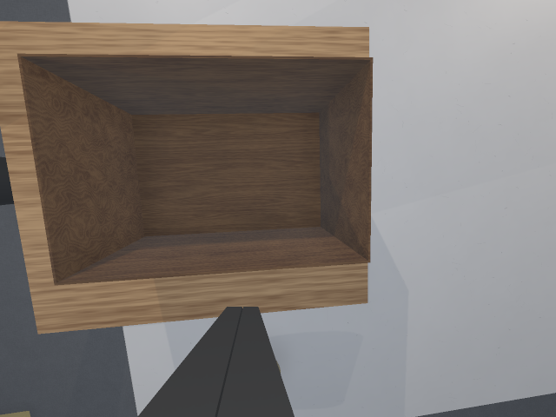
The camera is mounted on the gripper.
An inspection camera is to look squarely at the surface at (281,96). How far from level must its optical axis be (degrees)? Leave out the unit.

0

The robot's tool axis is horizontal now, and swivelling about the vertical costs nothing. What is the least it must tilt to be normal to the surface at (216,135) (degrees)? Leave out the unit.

90

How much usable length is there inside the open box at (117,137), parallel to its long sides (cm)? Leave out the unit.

24.7

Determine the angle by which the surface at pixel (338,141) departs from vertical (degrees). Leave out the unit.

0

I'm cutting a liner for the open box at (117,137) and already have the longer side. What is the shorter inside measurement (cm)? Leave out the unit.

16.1

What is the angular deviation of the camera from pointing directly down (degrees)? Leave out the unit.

9

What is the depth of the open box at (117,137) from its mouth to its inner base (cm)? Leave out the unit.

14.9

